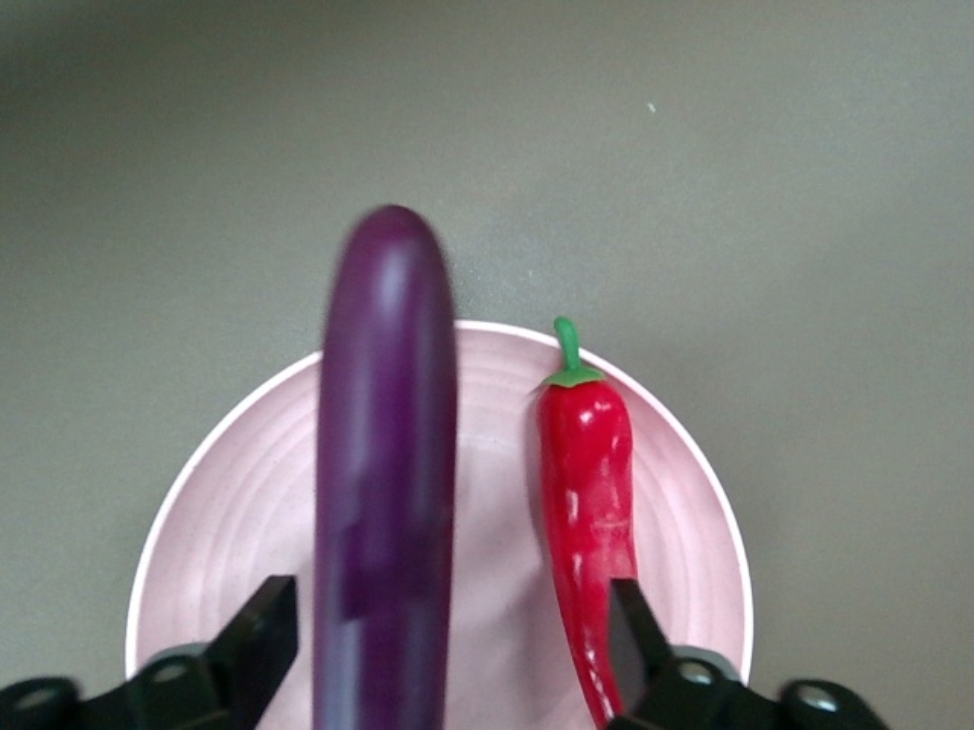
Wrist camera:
[INFO] remaining TCP advance to the red chili pepper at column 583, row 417: 3 centimeters
[INFO] gripper approach distance the pink plate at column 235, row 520: 3 centimeters
[INFO] fingertip offset to the purple eggplant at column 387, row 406: left: 2 centimeters / up: 5 centimeters / forward: 0 centimeters
[INFO] the red chili pepper vertical displacement from gripper boresight, wrist camera: up: 5 centimeters
